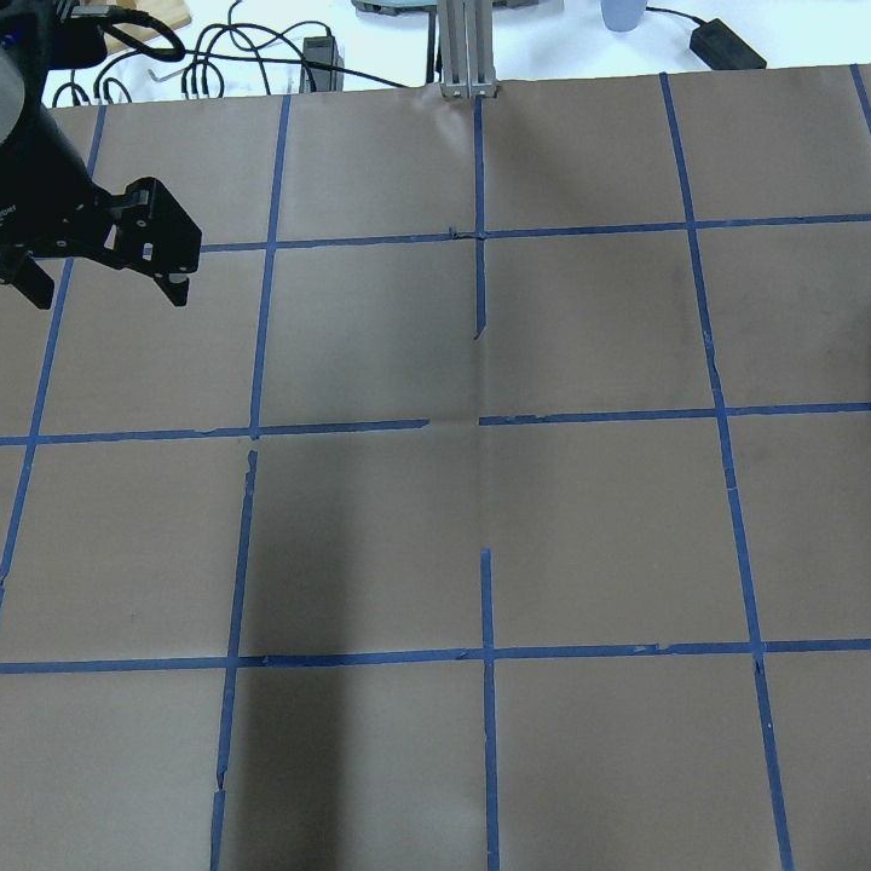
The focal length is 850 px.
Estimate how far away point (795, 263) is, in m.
0.943
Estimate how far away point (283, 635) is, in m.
0.802
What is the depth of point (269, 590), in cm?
82.5
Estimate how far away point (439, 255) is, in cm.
97.8
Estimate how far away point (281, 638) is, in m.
0.801
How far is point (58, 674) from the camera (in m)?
0.800
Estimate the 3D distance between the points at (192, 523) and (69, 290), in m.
0.344
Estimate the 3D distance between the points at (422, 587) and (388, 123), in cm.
59.2
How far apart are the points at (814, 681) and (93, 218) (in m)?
0.688
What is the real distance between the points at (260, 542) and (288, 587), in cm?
5.4
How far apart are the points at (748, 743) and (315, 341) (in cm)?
59.2
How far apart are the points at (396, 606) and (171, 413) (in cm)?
32.9
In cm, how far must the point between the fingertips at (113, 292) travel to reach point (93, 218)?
10.4
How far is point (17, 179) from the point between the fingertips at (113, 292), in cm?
15.6
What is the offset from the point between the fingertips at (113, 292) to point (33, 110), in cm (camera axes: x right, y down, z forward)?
2.3, -6.3, -14.9
